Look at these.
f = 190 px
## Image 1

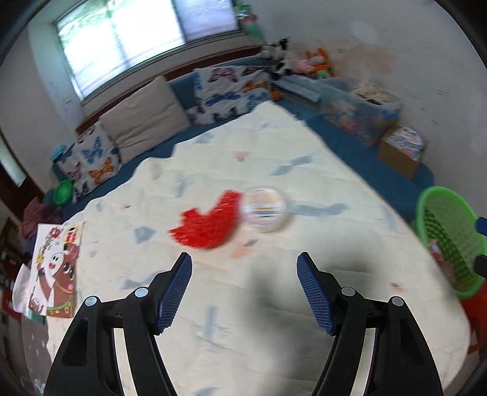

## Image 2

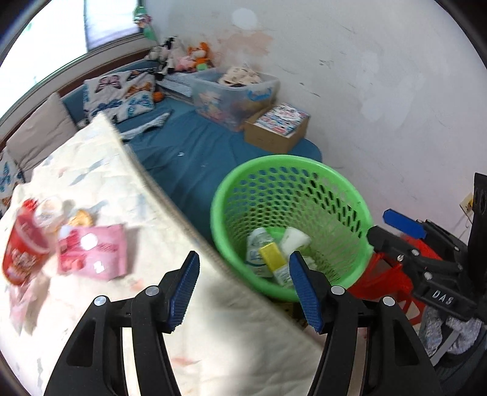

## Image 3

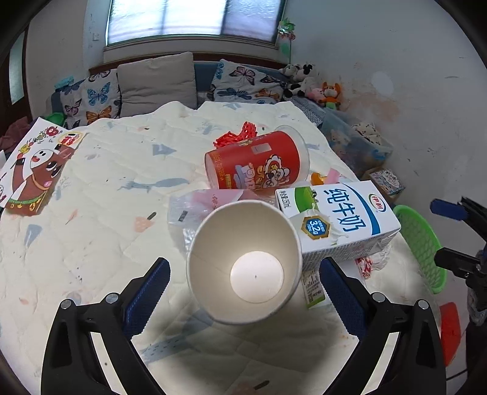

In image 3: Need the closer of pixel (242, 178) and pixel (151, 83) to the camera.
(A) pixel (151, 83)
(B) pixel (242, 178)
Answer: (B) pixel (242, 178)
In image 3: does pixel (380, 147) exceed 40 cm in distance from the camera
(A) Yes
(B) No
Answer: (A) Yes
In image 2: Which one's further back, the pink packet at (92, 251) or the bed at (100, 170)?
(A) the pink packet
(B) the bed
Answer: (B) the bed
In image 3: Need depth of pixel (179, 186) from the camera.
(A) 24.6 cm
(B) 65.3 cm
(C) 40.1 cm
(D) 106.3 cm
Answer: (A) 24.6 cm
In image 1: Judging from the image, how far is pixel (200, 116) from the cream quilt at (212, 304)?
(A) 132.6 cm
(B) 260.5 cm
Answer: (A) 132.6 cm
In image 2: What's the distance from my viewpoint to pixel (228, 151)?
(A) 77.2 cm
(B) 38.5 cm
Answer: (A) 77.2 cm
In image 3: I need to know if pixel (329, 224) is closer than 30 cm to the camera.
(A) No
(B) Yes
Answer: (B) Yes
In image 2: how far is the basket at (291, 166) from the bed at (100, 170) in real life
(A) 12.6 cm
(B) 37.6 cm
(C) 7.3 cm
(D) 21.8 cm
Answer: (B) 37.6 cm
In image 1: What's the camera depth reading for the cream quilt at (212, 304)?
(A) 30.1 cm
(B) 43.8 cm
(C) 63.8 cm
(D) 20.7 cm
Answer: (D) 20.7 cm
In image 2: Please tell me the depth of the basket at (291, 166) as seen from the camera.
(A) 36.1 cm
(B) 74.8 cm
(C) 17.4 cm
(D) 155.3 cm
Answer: (A) 36.1 cm
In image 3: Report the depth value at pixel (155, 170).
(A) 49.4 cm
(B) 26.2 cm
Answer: (B) 26.2 cm
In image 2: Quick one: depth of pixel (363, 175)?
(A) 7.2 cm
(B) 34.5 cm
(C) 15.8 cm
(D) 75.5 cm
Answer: (D) 75.5 cm
